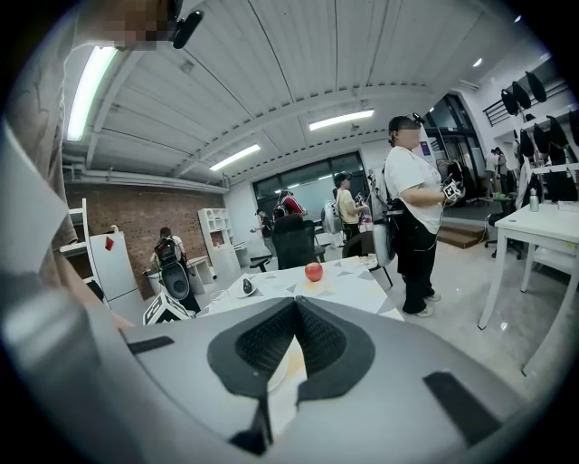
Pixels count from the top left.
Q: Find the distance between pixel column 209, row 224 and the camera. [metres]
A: 3.33 m.
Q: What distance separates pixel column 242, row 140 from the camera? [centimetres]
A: About 248 cm from the camera.
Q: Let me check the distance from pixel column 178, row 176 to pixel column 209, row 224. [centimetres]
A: Roughly 143 cm in a straight line.
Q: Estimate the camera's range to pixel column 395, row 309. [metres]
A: About 0.27 m from the camera.
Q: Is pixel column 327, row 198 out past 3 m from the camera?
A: yes
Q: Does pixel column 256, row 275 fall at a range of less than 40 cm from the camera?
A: no
